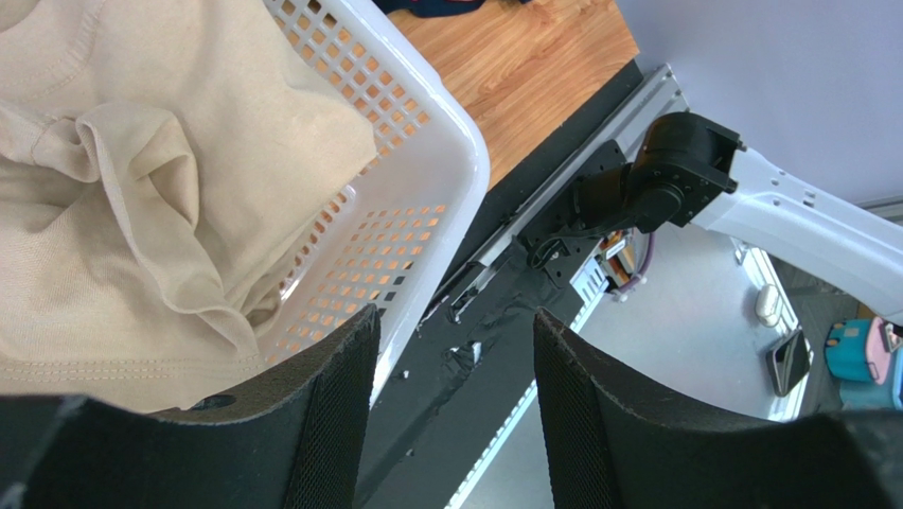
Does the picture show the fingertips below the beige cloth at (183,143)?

Yes.

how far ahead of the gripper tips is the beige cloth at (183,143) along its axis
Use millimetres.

About 84 millimetres.

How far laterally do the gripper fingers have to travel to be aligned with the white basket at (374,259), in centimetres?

5.2 centimetres left.

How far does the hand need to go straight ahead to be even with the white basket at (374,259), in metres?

The white basket at (374,259): 0.099 metres.

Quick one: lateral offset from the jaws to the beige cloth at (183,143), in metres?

Roughly 0.120 metres left.

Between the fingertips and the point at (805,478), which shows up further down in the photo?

The point at (805,478) is further down in the photo.

